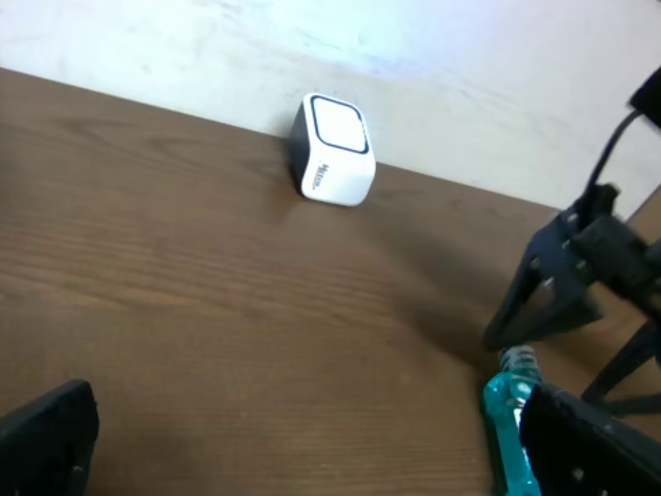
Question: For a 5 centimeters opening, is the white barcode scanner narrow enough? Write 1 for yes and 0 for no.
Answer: 0

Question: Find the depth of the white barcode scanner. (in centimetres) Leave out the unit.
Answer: 50.9

